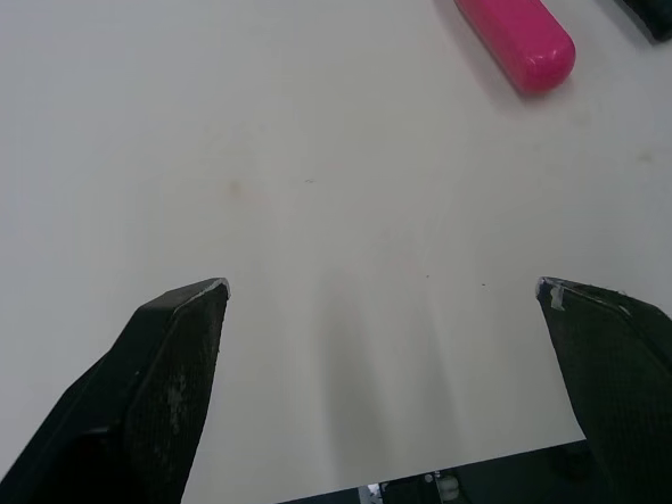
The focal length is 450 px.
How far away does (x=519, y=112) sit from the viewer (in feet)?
0.600

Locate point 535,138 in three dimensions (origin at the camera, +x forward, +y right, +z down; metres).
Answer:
(0.179, 0.081, -0.046)

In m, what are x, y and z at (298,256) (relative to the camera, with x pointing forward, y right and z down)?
(0.181, -0.015, 0.002)

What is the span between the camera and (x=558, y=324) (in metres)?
0.091

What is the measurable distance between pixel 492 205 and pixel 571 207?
0.030 metres

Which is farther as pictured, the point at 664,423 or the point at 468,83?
the point at 468,83

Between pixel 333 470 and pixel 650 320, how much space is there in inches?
4.87

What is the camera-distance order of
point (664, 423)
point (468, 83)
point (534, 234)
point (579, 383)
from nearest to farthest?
1. point (664, 423)
2. point (579, 383)
3. point (534, 234)
4. point (468, 83)

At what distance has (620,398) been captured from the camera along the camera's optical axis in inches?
2.80

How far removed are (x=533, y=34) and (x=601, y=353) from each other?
5.67 inches

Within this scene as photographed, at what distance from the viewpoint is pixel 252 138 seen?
197 mm

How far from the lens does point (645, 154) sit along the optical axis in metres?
0.170

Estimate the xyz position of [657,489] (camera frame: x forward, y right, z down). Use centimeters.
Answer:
(6.5, 4.8, 3.5)

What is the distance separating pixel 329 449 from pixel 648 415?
11.9 centimetres

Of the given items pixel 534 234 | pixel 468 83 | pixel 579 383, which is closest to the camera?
pixel 579 383

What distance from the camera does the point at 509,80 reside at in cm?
18.8

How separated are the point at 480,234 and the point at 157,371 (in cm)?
13.6

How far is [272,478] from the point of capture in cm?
16.2

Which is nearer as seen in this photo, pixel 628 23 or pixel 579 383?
pixel 579 383

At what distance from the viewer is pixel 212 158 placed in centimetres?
19.8

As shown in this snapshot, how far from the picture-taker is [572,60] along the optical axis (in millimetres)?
169

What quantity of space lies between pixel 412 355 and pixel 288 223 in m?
0.072
